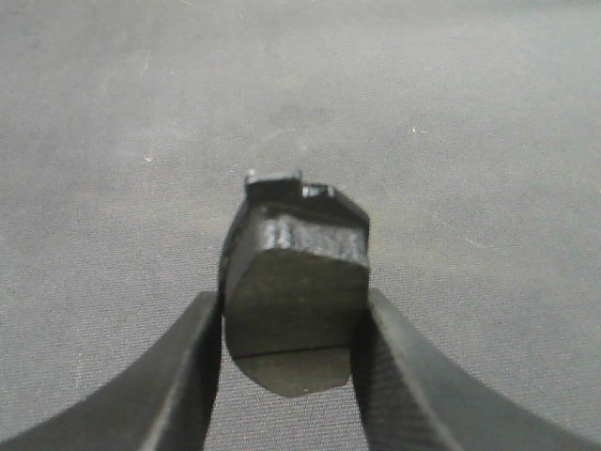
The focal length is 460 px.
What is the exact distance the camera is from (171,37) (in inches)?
24.64

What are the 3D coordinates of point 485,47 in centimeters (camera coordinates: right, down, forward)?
(25.1, -20.2, 59.2)

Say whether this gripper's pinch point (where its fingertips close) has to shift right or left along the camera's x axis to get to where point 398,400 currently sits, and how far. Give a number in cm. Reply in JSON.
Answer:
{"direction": "right", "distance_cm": 1.9}

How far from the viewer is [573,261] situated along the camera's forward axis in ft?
1.232

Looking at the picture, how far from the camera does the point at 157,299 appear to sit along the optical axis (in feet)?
1.186

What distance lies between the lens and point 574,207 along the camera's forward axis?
413 mm

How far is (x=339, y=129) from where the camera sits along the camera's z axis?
1.614ft

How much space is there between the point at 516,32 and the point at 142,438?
69.2 cm

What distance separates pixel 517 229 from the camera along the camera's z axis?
0.397 meters

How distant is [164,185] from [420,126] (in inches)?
10.62

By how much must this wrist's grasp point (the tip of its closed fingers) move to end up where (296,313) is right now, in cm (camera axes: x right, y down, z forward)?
(0.2, -0.4, -0.9)

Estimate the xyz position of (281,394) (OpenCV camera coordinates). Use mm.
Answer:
(-2, 55, 137)

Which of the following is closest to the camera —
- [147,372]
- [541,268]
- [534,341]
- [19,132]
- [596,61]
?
[147,372]

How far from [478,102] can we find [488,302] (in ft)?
0.835

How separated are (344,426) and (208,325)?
0.776 feet

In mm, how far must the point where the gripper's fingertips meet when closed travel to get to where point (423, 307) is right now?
257

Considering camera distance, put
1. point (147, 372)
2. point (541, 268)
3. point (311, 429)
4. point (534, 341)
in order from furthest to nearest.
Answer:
1. point (541, 268)
2. point (534, 341)
3. point (311, 429)
4. point (147, 372)

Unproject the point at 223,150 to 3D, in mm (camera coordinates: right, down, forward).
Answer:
(-67, -57, 473)

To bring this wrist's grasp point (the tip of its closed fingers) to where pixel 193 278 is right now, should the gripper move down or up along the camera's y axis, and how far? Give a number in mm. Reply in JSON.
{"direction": "down", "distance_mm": 28}

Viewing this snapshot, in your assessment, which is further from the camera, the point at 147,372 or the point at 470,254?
the point at 470,254

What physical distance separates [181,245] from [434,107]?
0.312m

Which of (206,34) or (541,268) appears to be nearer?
(541,268)

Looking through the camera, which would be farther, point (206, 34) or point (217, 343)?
point (206, 34)

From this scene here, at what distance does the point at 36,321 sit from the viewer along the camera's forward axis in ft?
1.155

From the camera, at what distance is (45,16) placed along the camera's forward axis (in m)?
0.672

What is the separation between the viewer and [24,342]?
1.120 ft

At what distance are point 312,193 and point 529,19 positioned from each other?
677 millimetres
